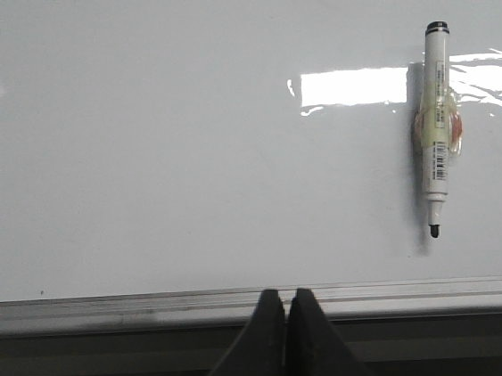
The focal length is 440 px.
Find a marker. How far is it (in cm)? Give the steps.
Location: (437, 133)
Edge pixels: (433, 22), (437, 235)
Apparent span = √((437 − 433)² + (235 − 22)²) = 213 px
Real span ≈ 13.3 cm
Distance = focal length × real span ÷ apparent span = 440 × 13.3 ÷ 213 = 27.5 cm
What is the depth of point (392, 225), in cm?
27.6
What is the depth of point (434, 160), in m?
0.260
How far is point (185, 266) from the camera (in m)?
0.270
